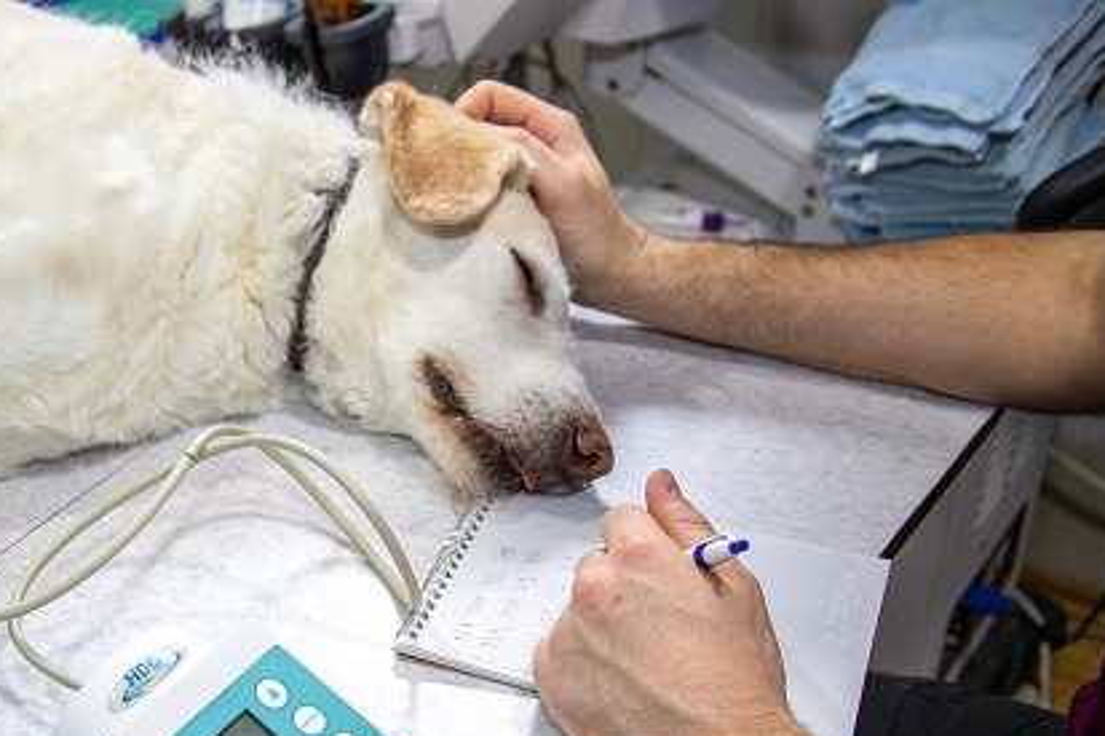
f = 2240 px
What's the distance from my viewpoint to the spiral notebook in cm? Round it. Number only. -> 107
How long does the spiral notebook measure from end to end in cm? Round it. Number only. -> 21
